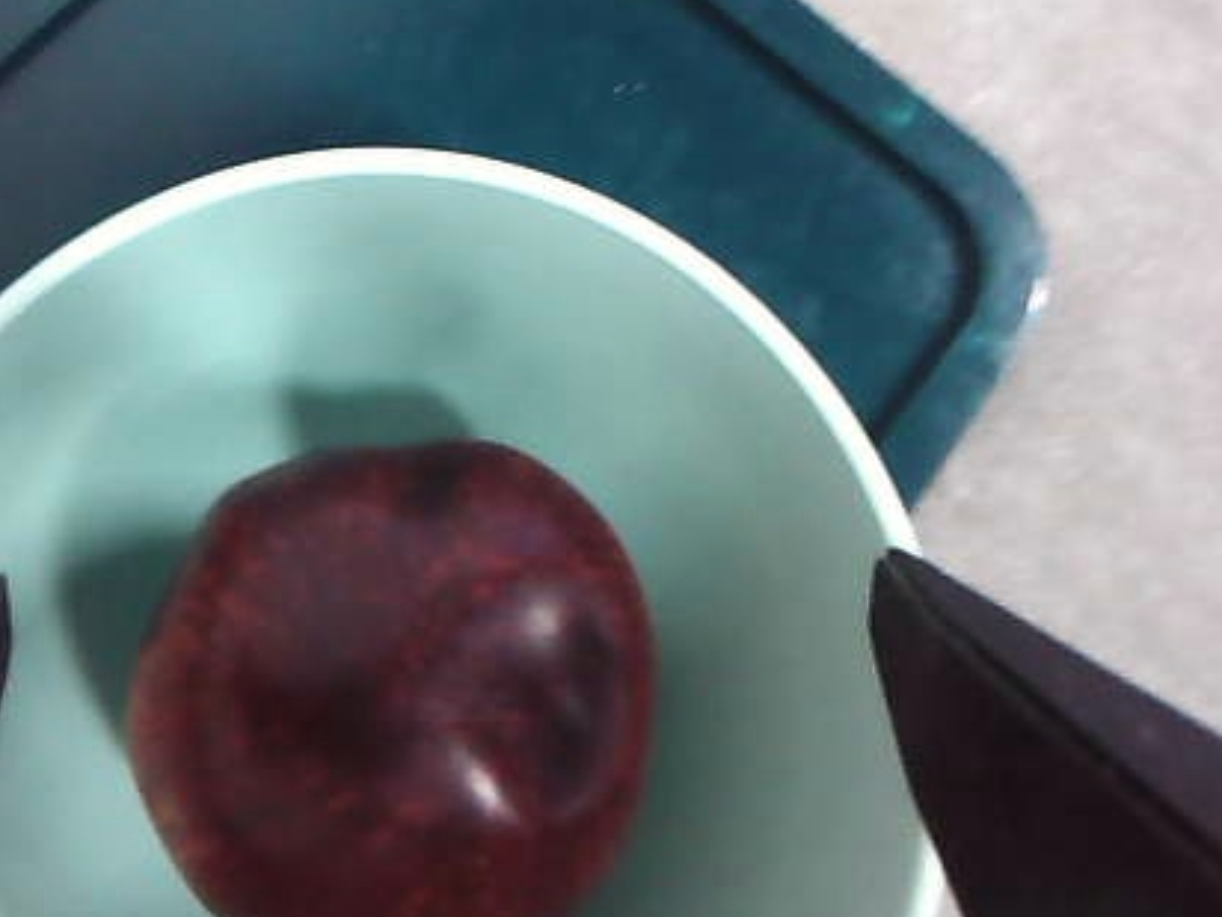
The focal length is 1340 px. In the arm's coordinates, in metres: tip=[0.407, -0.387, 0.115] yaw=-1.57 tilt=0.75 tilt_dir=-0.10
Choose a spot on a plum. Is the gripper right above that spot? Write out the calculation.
Plum: at (395, 704)
Going straight down, the gripper lands at: (440, 623)
Error right in the image ~ -0.005 m
Error up in the image ~ -0.008 m
Image right, in the arm's axes = (cos(yaw), sin(yaw)) = (cos(-1.57), sin(-1.57)) = (0.001, -1.000)
Image up, in the arm's axes = (-sin(yaw), cos(yaw)) = (1.000, 0.001)
Move = error right * image right + error up * image up = -0.005 * (0.001, -1.000) + (-0.008) * (1.000, 0.001) = (-0.008, 0.005) m
Target = tip + move = (0.407, -0.387) + (-0.008, 0.005) = (0.399, -0.382) m
Length of the move = sqrt((-0.008)**2 + 0.005**2) = 0.009 m
Lined up (within 0.02 m)? 0.009 < 0.02, so yes
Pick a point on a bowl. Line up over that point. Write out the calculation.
Bowl: at (366, 274)
Going straight down, the gripper lands at: (440, 623)
Error right in the image ~ -0.008 m
Error up in the image ~ 0.049 m
Image right, in the arm's axes = (cos(yaw), sin(yaw)) = (cos(-1.57), sin(-1.57)) = (0.001, -1.000)
Image up, in the arm's axes = (-sin(yaw), cos(yaw)) = (1.000, 0.001)
Move = error right * image right + error up * image up = -0.008 * (0.001, -1.000) + 0.049 * (1.000, 0.001) = (0.049, 0.008) m
Target = tip + move = (0.407, -0.387) + (0.049, 0.008) = (0.456, -0.379) m
Length of the move = sqrt(0.049**2 + 0.008**2) = 0.050 m
Lined up before moving (within 0.02 m)? 0.050 >= 0.02, so no
